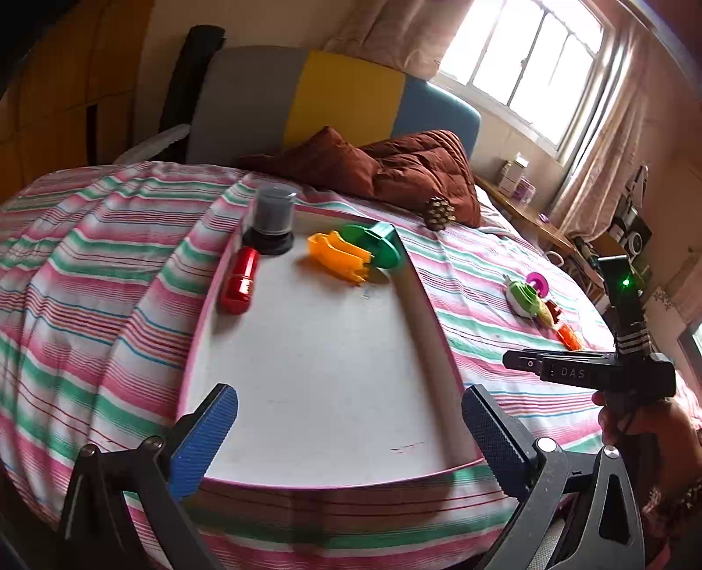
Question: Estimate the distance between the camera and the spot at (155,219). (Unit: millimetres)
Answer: 272 millimeters

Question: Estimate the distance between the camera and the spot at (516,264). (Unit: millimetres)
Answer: 513 millimeters

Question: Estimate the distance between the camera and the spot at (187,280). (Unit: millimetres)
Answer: 221 millimeters

